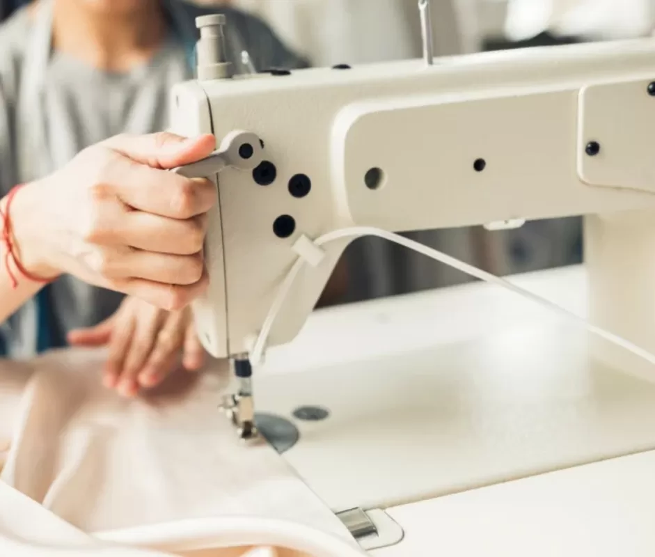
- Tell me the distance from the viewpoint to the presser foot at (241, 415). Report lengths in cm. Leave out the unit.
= 76.5
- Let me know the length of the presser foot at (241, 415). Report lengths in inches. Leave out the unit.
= 1.3
